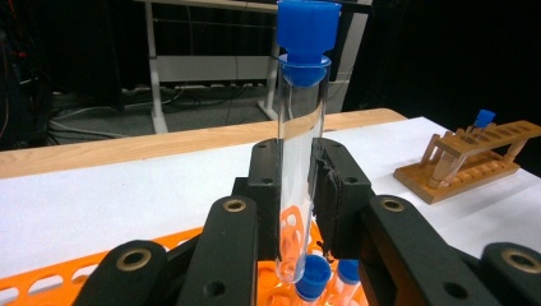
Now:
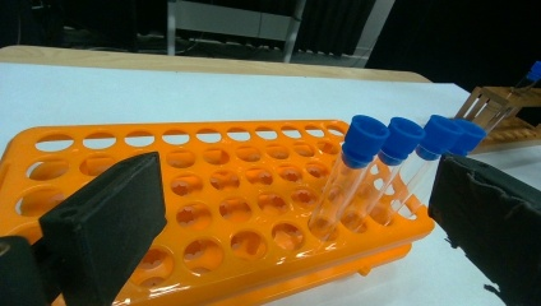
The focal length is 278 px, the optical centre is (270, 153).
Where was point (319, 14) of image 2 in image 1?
hidden
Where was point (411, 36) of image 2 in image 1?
[384, 63]
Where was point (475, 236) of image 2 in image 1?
on the gripper
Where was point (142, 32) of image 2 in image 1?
[128, 87]
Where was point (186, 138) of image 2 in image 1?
hidden
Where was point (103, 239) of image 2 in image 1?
on the gripper
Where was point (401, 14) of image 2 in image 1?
[371, 44]
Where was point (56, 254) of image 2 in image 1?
on the gripper
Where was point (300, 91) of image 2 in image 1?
hidden
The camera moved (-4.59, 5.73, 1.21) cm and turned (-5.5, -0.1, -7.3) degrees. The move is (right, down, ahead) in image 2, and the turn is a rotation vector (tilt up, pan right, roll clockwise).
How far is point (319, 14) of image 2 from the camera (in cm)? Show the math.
Same point in image 1: hidden, so can't triangulate
Estimated depth: about 227.9 cm
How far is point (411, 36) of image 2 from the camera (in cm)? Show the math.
Same point in image 1: (384, 63)
Lens distortion: small
Without the rotation = (384, 63) rotated by (5.5, 0.1, 7.3) degrees = (401, 49)
Parallax in y = 49 - 36 = 13 px
Pixels from centre = 49 - 153 = -104 px
Depth = (focal length * move down - pixels from centre * move ahead) / parallax = (278 * 5.73 - (-104) * 1.21) / 13 = (1592.94 - (-125.84)) / 13 = 1718.78 / 13 = 132.2 cm
